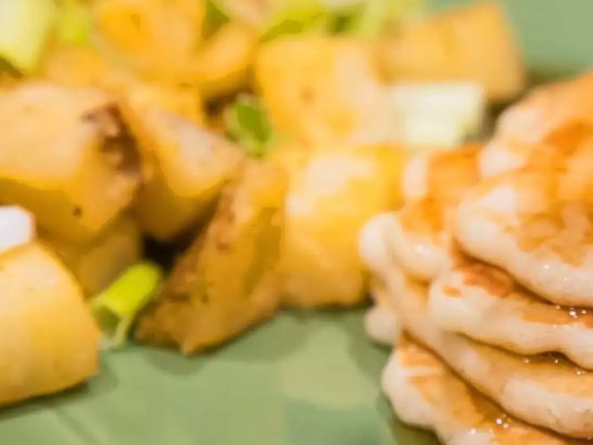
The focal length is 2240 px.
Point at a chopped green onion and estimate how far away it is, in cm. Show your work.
Pixel: (439, 111)
Endpoints: (396, 111), (486, 112)
Apparent span = √((486 − 396)² + (112 − 111)²) = 90 px
True span ≈ 1.3 cm
Distance from the camera = focal length × true span ÷ apparent span = 2240 × 1.3 ÷ 90 = 32.4 cm
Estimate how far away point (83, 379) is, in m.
0.284
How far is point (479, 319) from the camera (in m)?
0.265
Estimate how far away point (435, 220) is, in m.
0.288
